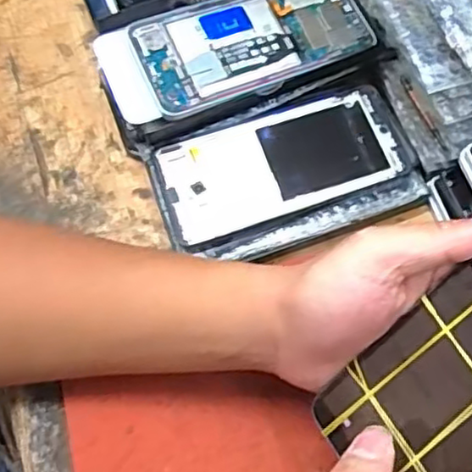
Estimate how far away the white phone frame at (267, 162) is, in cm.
43.1
